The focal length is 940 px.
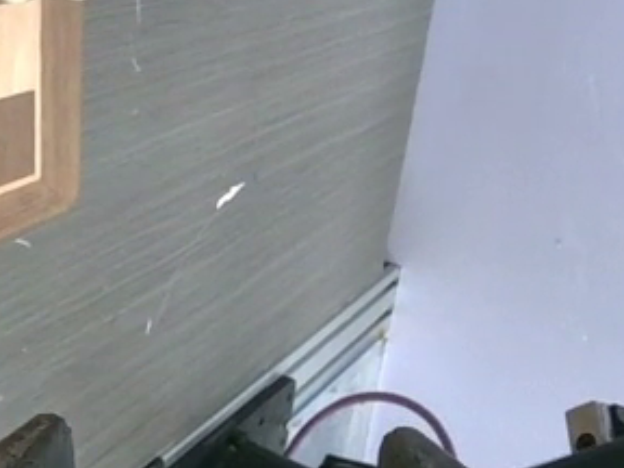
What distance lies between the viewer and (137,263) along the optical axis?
18.33 inches

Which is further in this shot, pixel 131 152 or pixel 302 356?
pixel 302 356

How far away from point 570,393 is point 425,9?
0.341m

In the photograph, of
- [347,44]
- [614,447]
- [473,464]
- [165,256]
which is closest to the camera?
[614,447]

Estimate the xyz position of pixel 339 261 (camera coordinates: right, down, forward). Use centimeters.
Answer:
(1.9, 2.2, 72.8)

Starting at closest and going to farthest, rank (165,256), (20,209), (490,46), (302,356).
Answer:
(20,209) → (165,256) → (302,356) → (490,46)

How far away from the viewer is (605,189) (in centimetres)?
74.3

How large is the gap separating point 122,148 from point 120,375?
12.7 cm

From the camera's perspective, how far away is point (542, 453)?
83.7 cm

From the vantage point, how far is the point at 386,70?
694mm

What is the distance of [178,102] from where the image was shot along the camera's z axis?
457 millimetres

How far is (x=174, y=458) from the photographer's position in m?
0.561

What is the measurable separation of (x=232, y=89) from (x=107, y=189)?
10.9 cm

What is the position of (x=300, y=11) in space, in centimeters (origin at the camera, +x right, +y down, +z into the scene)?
(-0.8, -12.5, 54.6)

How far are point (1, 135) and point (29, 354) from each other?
12.7 centimetres

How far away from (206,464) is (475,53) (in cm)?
38.3

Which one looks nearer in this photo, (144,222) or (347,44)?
(144,222)

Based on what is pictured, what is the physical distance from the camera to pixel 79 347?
0.439 metres

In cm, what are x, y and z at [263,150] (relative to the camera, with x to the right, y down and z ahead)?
(-3.0, -4.8, 55.5)

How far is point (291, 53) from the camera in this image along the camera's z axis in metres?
0.550

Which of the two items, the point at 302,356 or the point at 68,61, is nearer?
the point at 68,61

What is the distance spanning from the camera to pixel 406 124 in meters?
0.769

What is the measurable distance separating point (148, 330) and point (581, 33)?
41.0cm
